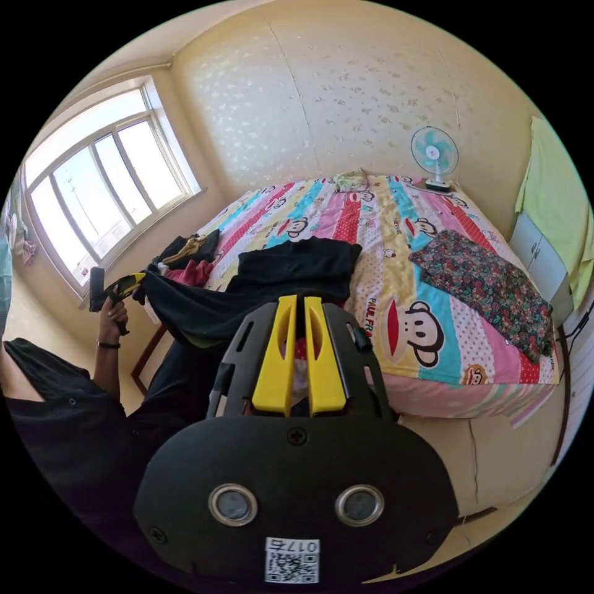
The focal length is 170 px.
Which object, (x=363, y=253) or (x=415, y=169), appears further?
(x=415, y=169)

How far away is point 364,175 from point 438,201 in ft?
2.161

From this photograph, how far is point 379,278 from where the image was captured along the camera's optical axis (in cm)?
53.3

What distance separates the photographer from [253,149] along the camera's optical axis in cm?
142.0

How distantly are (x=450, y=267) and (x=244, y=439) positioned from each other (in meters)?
0.693

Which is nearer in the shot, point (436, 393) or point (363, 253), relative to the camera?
point (436, 393)

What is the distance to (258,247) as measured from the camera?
86.9 cm

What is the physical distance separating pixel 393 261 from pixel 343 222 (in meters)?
0.372

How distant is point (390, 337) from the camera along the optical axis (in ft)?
1.314

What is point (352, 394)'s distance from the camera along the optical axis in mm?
61

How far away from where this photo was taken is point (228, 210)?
1540 millimetres

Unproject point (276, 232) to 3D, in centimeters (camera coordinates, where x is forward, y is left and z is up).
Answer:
(92.2, 11.6, 39.3)

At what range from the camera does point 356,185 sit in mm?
1073

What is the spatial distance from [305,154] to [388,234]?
1.381 m

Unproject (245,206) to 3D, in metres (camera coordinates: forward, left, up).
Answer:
(1.474, 0.494, 0.922)

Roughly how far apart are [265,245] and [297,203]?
22.09 inches

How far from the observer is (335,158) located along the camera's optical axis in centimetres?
128.8

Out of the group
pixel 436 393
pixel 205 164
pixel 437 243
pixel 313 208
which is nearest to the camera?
pixel 436 393

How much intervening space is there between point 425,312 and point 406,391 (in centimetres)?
22.3

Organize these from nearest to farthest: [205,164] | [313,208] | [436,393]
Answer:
[436,393]
[313,208]
[205,164]

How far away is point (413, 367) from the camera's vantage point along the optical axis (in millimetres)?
338

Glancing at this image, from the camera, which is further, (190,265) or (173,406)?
(190,265)

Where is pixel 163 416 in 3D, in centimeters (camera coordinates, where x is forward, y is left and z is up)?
(34.9, 38.9, -32.7)
